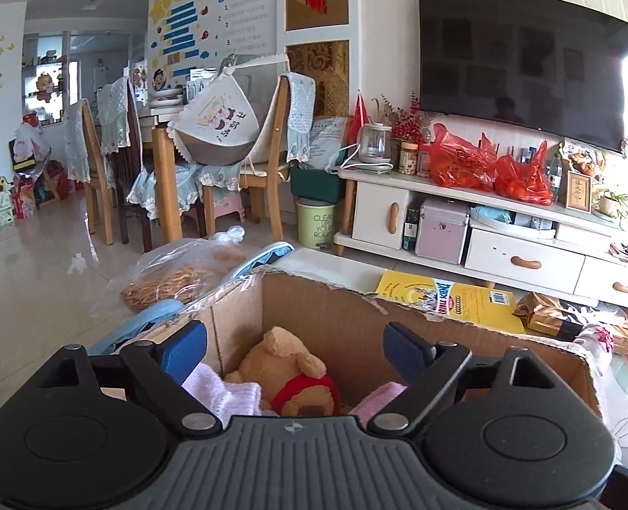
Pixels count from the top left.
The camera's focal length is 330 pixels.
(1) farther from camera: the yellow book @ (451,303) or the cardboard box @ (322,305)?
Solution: the yellow book
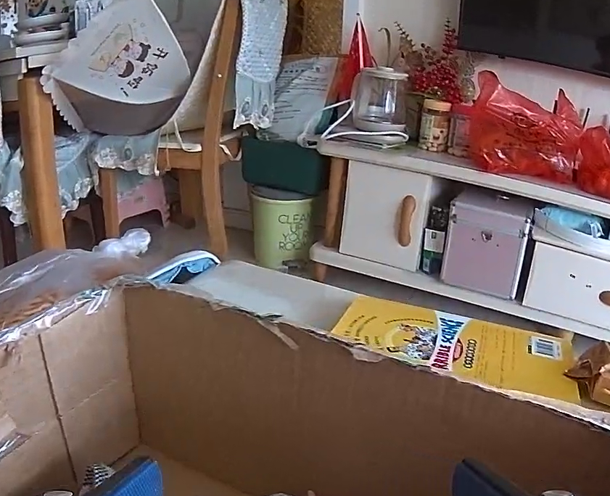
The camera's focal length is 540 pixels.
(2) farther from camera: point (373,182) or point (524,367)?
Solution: point (373,182)
